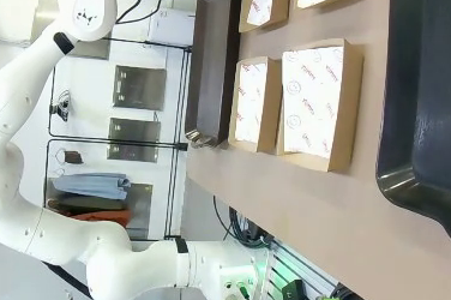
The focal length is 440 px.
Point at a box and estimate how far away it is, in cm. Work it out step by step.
Pixel: (264, 143)
Edges: (250, 151), (262, 57)
Size in the image = sqrt((262 - 250)^2 + (151 - 57)^2) = 95 px
Real size ≈ 14.8 cm
Distance from the camera = focal length * real size / size in the image = 440 * 14.8 / 95 = 68.5 cm
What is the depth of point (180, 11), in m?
4.134
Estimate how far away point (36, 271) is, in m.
4.076
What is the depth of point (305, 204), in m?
0.538
